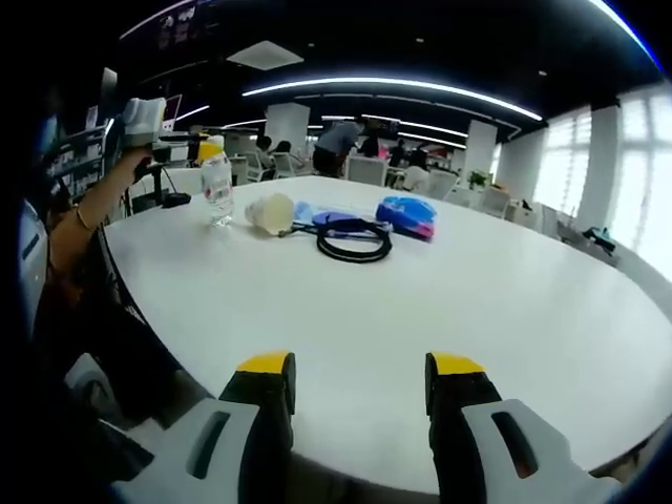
Give me the depth of the surface at (184, 328). Report lengths in inches. Roughly is fine. -> 6
Estimate how far from the lens the surface at (260, 259) is. Report lengths in inches. Roughly is fine. -> 12
How far off is the surface at (537, 318) from whoever took this picture? Report lengths in inches. Roughly is fine. -> 10
How far off is the surface at (272, 370) from whoever took this picture? Report lengths in inches. Roughly is fine. -> 3
